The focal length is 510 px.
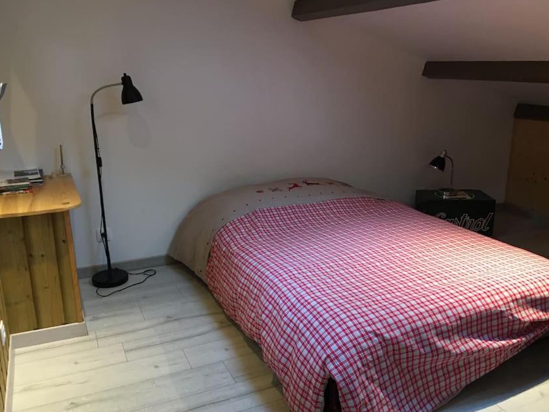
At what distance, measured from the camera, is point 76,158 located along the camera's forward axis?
3.16 meters

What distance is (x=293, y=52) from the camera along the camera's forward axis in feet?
11.9

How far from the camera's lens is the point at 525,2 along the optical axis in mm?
2306

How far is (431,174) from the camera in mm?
4434

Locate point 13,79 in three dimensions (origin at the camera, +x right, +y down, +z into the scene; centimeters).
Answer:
(-149, -72, 292)

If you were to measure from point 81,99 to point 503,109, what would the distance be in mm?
3511

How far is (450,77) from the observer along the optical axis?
3829 millimetres

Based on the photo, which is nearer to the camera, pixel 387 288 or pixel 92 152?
pixel 387 288

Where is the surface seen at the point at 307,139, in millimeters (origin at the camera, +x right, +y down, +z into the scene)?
(252, -501, 3830)

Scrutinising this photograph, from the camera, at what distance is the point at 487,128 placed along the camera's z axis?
4496 mm

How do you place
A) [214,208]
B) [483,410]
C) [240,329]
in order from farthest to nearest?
[214,208] → [240,329] → [483,410]

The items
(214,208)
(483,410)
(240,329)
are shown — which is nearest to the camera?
(483,410)

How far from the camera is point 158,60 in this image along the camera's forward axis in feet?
10.6

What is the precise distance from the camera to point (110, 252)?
3386 millimetres

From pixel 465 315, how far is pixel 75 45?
2.58 meters

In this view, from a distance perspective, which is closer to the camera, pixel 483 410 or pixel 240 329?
pixel 483 410

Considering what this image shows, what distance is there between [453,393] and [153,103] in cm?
241

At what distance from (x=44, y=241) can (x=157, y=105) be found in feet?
3.87

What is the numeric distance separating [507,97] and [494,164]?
0.61 meters

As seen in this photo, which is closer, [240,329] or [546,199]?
[240,329]

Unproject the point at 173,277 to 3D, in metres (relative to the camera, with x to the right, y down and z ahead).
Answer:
(-0.67, 0.47, 3.36)

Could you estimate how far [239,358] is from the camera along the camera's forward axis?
2.44m

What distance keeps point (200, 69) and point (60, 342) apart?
6.14ft
